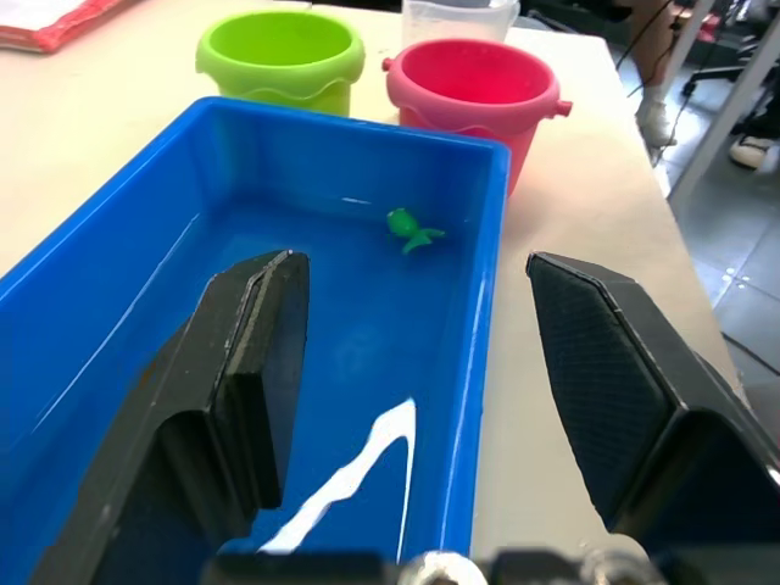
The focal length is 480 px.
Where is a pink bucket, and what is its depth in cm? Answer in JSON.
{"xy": [472, 88], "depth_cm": 37.1}
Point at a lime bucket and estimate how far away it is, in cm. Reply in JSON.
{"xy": [245, 45], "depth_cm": 37.1}
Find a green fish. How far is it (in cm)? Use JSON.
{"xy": [402, 222], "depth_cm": 30.0}
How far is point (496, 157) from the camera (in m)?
0.267
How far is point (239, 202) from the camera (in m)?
0.321
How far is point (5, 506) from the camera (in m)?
0.186
